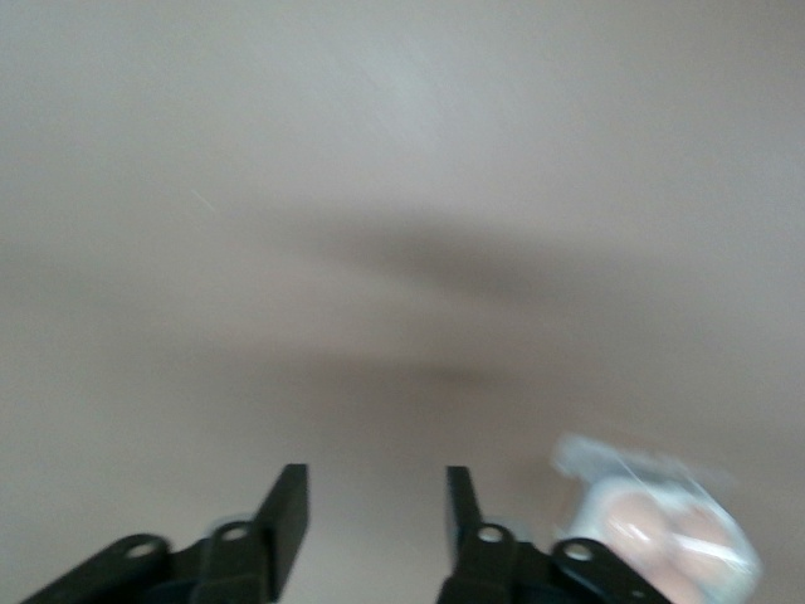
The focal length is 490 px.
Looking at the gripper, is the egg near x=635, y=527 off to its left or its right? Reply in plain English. With the gripper as reference, the egg near x=635, y=527 sits to the right.
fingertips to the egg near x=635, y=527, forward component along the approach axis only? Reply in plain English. Counting only the direction the gripper points, the egg near x=635, y=527 is ahead of the jaw tips by 0.152 m.
